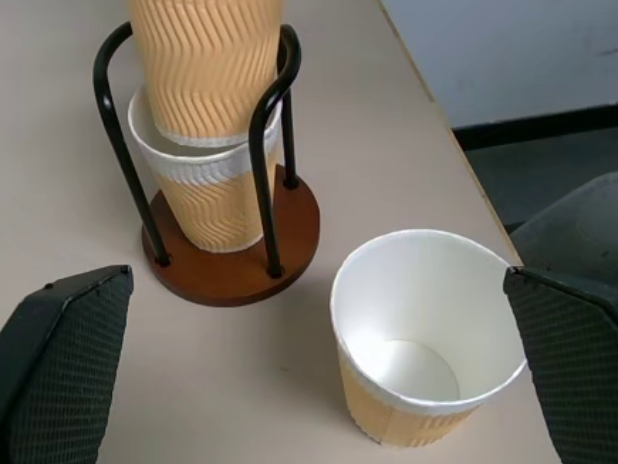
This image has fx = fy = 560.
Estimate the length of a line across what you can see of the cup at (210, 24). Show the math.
Real size ~ 5.6 cm
Endpoints: (133, 30), (281, 19)
Size in the image = sqrt((281 - 133)**2 + (30 - 19)**2) = 148 px
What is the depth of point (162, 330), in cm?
29.7
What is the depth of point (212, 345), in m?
0.29
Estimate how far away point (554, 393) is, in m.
0.09
